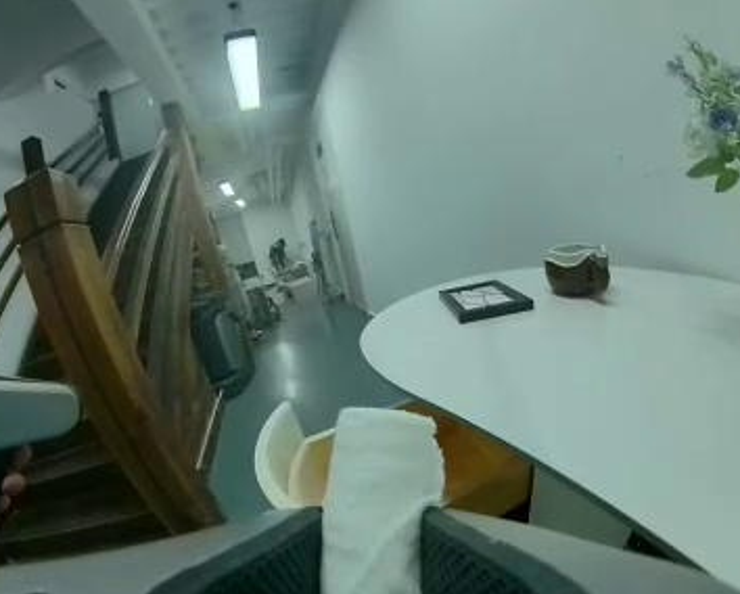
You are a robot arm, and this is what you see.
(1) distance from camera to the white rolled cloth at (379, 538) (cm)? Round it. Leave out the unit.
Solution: 8
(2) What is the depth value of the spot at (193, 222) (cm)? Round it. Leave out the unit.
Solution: 242
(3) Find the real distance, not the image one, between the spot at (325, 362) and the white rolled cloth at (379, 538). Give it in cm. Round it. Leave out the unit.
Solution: 228
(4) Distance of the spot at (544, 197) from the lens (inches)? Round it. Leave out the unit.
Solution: 30
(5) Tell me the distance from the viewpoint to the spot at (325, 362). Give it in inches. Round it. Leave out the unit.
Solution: 90
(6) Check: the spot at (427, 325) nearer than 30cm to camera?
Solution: No.
